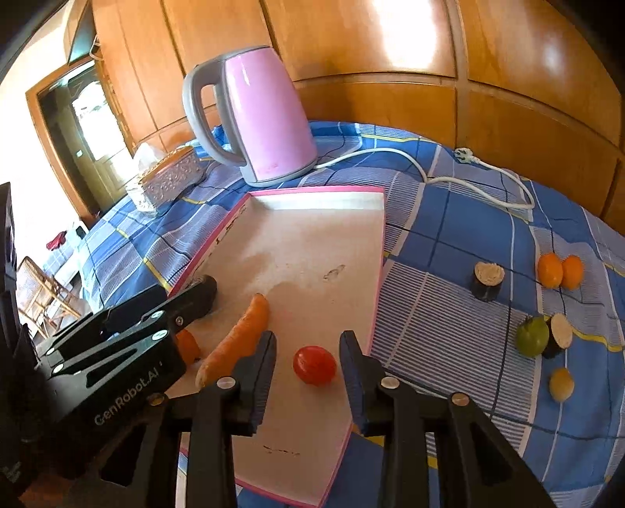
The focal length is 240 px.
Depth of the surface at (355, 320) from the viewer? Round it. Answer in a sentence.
The surface at (355, 320) has a depth from the camera of 7 inches.
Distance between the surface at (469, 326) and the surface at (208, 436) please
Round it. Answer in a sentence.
The segment joining the surface at (469, 326) and the surface at (208, 436) has a length of 8 inches.
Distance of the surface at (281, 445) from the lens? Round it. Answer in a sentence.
From where the picture was taken, the surface at (281, 445) is about 5 inches away.
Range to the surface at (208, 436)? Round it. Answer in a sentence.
Seen from the camera, the surface at (208, 436) lies at a depth of 2 inches.
